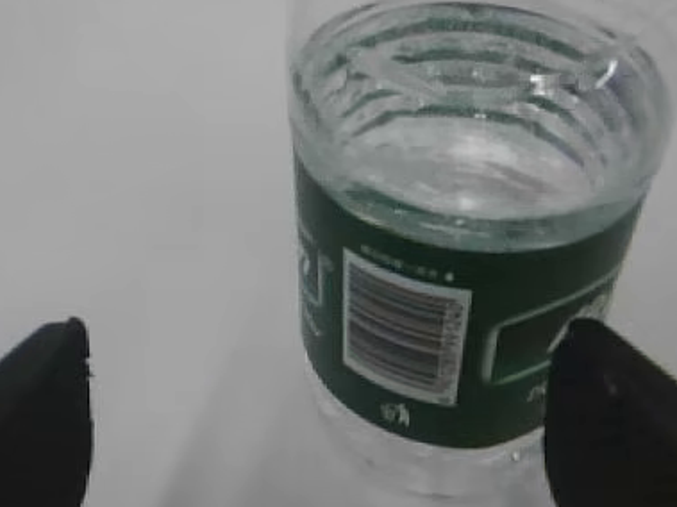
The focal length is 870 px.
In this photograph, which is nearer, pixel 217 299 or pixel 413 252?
pixel 413 252

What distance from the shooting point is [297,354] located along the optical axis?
0.695 feet

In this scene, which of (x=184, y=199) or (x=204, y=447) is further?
(x=184, y=199)

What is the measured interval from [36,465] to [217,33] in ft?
0.735

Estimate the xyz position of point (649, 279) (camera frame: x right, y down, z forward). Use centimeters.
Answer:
(7.9, 0.6, 22.7)

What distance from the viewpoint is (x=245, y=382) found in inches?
8.13

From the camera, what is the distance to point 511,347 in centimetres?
14.2

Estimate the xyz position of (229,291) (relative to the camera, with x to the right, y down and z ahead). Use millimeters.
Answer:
(-28, 10, 224)

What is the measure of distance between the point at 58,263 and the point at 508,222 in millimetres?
143

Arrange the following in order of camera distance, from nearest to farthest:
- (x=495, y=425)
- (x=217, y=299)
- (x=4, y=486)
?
1. (x=4, y=486)
2. (x=495, y=425)
3. (x=217, y=299)

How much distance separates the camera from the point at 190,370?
0.685 feet

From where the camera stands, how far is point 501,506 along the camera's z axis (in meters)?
0.186

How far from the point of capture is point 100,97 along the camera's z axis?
0.278m

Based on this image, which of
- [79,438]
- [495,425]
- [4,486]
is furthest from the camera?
[495,425]

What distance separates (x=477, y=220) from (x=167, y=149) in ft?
0.504

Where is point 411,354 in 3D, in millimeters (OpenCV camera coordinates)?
(12, 17, 147)

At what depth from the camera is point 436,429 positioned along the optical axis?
0.530 ft

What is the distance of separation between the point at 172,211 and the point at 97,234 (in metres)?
0.021

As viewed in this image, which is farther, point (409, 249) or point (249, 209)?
point (249, 209)

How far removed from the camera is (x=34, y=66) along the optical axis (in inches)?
11.36

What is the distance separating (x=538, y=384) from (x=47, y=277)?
5.26 inches

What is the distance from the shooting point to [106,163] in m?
0.257

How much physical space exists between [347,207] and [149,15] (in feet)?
0.677
